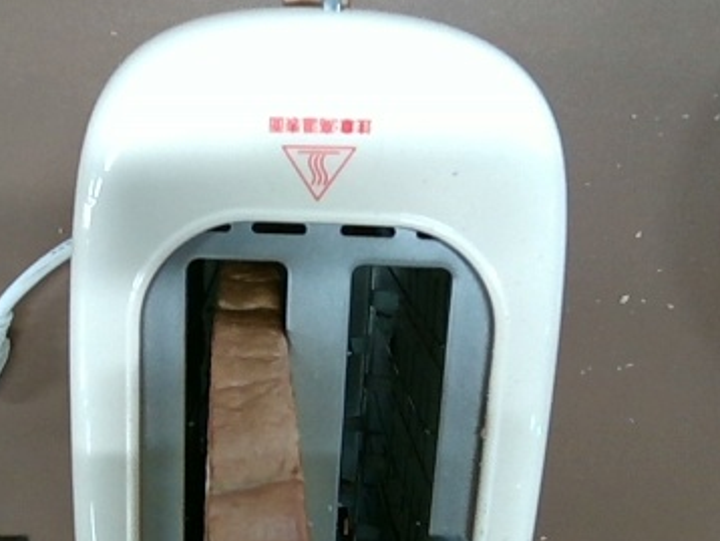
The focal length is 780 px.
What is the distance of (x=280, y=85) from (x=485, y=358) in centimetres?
8.6

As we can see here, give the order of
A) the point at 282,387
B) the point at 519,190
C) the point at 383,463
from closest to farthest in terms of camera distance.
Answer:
the point at 282,387
the point at 519,190
the point at 383,463

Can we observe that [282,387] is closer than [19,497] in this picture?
Yes

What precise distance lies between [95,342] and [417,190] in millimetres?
88

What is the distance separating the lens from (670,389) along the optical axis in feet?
1.27

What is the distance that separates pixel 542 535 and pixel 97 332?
288 mm

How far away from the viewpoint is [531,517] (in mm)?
219

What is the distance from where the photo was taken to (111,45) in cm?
32.4

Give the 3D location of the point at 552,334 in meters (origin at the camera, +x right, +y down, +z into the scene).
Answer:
(0.049, 0.017, 0.208)

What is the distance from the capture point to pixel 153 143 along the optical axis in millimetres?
179

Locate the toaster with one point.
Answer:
[312, 198]

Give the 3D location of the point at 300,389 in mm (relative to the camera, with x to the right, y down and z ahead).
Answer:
(-16, 31, 203)

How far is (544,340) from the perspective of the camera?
0.21 meters

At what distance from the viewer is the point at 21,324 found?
34.6 cm

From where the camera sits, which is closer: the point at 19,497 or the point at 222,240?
the point at 222,240

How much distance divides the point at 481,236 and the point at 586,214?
7.28 inches

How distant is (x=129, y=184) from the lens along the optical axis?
0.18 metres

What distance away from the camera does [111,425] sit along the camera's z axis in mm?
195
